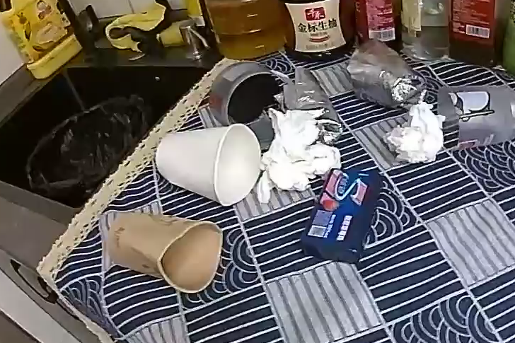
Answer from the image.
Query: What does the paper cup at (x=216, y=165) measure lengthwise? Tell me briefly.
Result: Approximately 103 mm.
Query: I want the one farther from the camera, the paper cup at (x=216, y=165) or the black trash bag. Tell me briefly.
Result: Probably the black trash bag.
